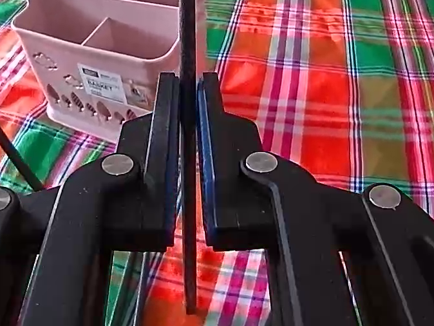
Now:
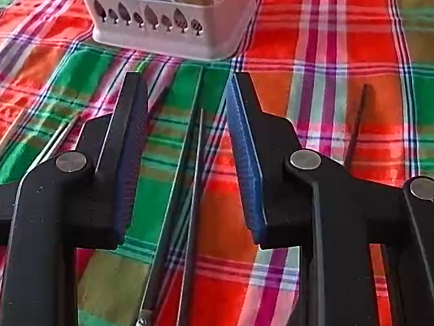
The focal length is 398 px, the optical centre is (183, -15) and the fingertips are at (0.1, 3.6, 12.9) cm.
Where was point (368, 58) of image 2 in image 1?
[321, 169]
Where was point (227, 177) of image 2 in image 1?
[171, 284]
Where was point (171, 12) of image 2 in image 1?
[124, 111]
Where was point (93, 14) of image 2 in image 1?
[46, 93]
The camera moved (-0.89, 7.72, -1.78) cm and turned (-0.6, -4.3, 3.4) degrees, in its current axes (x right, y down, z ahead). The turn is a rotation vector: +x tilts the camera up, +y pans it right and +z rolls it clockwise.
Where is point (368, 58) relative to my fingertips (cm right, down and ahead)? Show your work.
Same point in image 1: (321, 169)
Lens distortion: too large to triangulate
Estimated depth ≈ 28.8 cm
Right of the camera ≈ 14.7 cm
Down from the camera ≈ 5.8 cm
Offset = (right, down, depth) − fingertips = (14.7, 5.8, 28.8) − (0.1, 3.6, 12.9) = (14.6, 2.2, 15.9) cm
Between the fingers? no
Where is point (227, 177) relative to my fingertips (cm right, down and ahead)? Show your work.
Same point in image 1: (171, 284)
Lens distortion: too large to triangulate
Estimated depth ≈ 23.2 cm
Right of the camera ≈ 2.8 cm
Down from the camera ≈ 12.2 cm
Offset = (right, down, depth) − fingertips = (2.8, 12.2, 23.2) − (0.1, 3.6, 12.9) = (2.7, 8.6, 10.3) cm
Between the fingers? no
